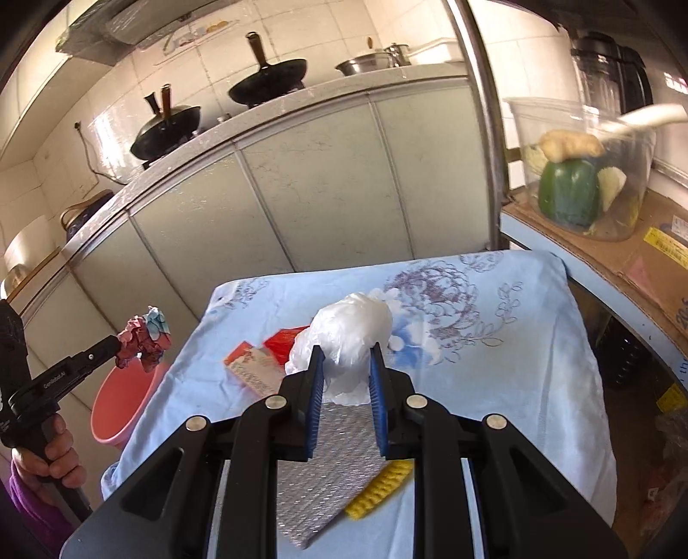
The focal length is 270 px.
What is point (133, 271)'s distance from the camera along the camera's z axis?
2.197ft

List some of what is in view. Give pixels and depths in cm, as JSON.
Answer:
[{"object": "blue flowered tablecloth", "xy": [495, 370], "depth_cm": 19.8}, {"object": "silver foil packet", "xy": [327, 469], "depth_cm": 16.1}, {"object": "white plastic bag ball", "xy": [351, 333], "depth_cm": 12.0}]

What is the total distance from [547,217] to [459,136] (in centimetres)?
63.6

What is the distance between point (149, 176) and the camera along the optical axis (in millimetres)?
540

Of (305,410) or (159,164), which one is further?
(159,164)

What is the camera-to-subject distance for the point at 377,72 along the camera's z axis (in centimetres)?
55.8

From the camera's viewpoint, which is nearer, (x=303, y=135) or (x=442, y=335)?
(x=442, y=335)

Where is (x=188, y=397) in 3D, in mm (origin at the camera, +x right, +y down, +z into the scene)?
(-204, 147, 278)

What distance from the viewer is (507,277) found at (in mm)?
259

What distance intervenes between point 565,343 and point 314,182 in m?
0.697

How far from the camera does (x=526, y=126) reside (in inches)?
8.52

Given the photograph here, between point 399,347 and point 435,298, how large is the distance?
0.243ft

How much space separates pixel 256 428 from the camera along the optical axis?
0.211 ft

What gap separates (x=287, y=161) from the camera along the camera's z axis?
0.655m

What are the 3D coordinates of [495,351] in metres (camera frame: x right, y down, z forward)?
(0.138, 0.062, 0.211)

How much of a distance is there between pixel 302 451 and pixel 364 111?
0.778 m

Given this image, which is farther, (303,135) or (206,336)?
(303,135)

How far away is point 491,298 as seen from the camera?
255 millimetres
